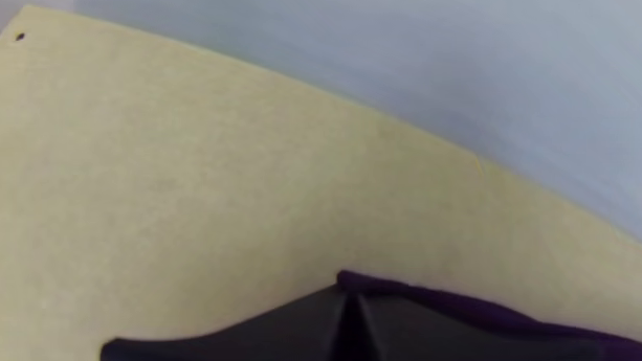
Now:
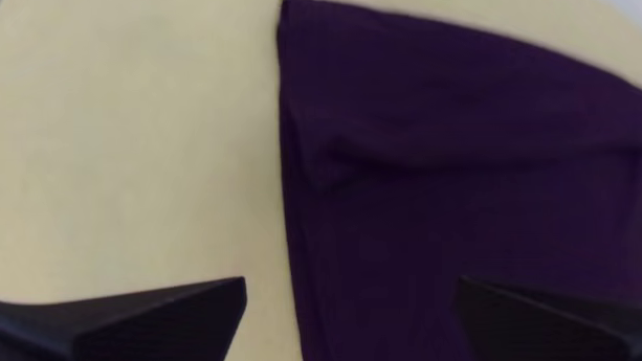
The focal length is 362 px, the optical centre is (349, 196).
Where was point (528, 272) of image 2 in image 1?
out of view
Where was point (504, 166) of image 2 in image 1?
out of view
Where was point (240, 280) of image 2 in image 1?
on the gripper
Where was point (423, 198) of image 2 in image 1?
out of view
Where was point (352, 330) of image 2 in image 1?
out of view
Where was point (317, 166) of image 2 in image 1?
out of view
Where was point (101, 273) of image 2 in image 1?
out of view
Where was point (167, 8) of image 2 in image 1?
out of view
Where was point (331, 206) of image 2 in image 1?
out of view
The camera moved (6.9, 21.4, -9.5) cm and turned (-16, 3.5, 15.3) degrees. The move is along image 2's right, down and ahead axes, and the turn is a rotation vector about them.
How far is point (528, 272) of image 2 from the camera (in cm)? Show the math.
In image 1: out of view, so can't triangulate
Estimated depth ≈ 26.4 cm
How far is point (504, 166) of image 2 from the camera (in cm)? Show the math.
In image 1: out of view, so can't triangulate
Estimated depth ≈ 27.2 cm
